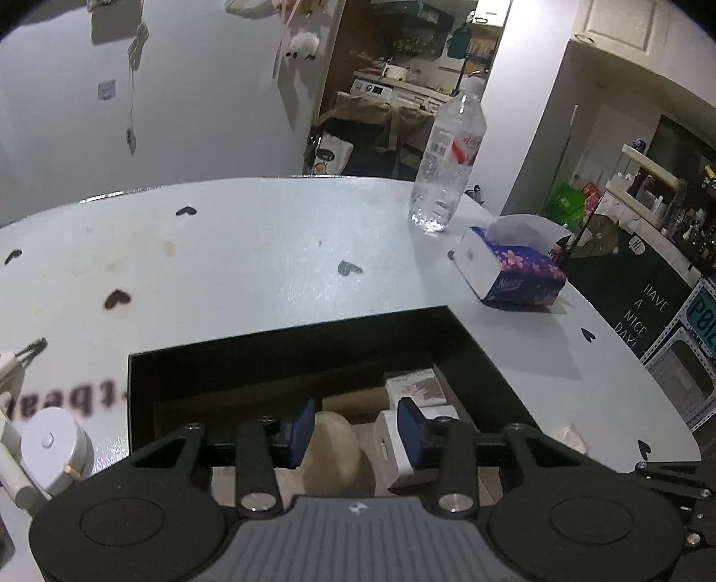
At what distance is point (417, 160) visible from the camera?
1.07 meters

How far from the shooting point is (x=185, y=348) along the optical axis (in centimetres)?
15.0

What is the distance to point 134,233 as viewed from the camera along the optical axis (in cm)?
31.3

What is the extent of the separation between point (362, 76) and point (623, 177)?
226.7 centimetres

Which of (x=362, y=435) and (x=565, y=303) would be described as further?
(x=565, y=303)

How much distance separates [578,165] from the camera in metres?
1.48

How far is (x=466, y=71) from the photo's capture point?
5.678 ft

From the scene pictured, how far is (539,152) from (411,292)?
60.65 inches

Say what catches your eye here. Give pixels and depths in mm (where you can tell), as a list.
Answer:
- open black box (287, 349): 185 mm
- white block (394, 452): 176 mm
- pale table (269, 260): 325 mm
- tan stone (336, 452)

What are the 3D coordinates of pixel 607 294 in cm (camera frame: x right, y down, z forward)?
(111.5, -14.5, 118.0)

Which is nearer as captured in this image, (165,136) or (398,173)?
(165,136)

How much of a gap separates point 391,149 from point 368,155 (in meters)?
0.08

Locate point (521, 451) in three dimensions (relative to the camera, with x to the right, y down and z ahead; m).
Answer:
(0.044, 0.033, 0.077)

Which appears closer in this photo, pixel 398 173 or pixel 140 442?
pixel 140 442

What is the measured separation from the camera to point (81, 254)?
0.27 metres

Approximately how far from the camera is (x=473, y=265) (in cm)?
36.3

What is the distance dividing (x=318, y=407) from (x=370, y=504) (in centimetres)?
15.7

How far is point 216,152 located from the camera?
864 millimetres
